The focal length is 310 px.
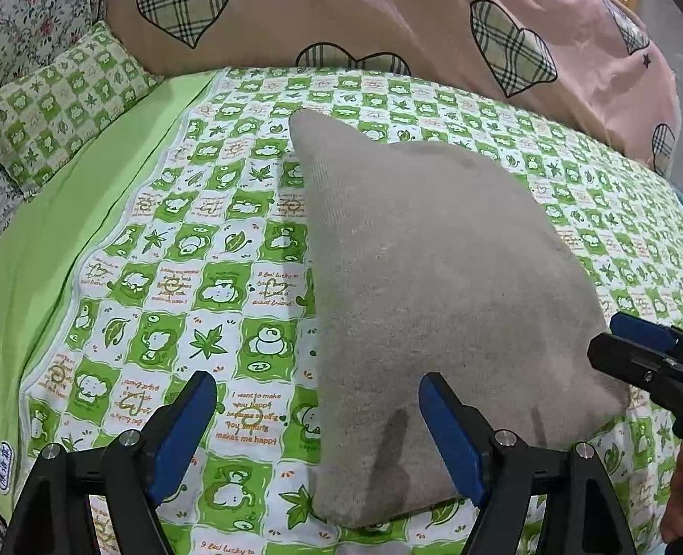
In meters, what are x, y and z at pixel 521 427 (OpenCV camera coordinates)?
(0.099, 0.079, 0.131)

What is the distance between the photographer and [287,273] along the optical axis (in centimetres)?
23.3

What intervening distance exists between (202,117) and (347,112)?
0.206 m

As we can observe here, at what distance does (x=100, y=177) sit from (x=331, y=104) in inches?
13.34

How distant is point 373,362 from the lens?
141 millimetres

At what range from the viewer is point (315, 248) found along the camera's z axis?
7.35 inches

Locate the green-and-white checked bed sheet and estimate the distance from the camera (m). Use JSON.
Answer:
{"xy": [204, 267], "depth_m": 0.230}

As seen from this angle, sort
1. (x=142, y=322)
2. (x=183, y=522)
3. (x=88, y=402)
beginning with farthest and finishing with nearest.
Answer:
1. (x=142, y=322)
2. (x=88, y=402)
3. (x=183, y=522)

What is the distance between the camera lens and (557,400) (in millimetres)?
138

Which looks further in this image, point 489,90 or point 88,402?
point 489,90

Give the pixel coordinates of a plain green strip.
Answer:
[50,257]

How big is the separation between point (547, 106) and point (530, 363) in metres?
0.604

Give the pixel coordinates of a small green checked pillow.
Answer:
[60,107]

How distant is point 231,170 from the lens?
30.9 cm

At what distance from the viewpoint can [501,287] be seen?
0.166m

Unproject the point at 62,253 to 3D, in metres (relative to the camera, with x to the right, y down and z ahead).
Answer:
(-0.289, -0.030, 0.221)

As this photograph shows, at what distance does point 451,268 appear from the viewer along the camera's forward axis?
0.547 ft

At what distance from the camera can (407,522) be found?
129 mm

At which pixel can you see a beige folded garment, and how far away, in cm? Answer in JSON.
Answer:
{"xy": [434, 287], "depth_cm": 15.9}

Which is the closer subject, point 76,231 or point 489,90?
point 76,231

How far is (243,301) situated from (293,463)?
11.8 centimetres
